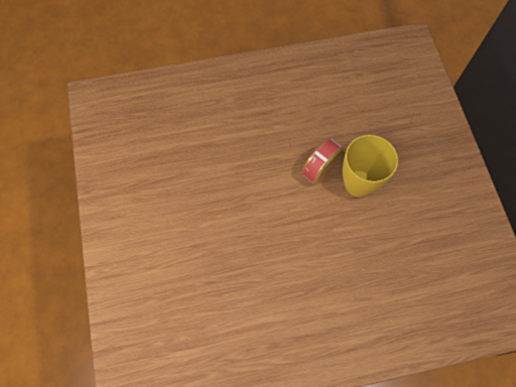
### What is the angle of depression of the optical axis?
68°.

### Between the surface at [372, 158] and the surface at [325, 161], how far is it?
0.10 m.

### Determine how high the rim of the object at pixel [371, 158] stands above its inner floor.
0.11 m.

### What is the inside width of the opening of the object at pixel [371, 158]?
0.09 m.

